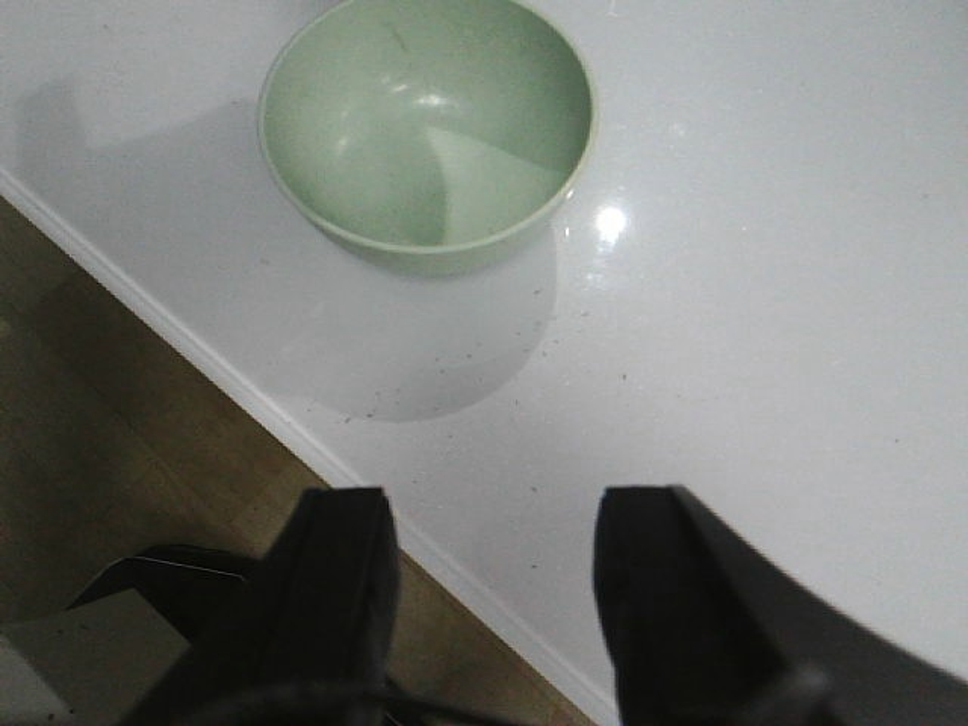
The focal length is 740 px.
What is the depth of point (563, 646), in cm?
27.5
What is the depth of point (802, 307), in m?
0.33
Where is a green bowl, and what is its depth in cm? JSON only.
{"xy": [425, 124], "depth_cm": 35.0}
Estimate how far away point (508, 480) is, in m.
0.30
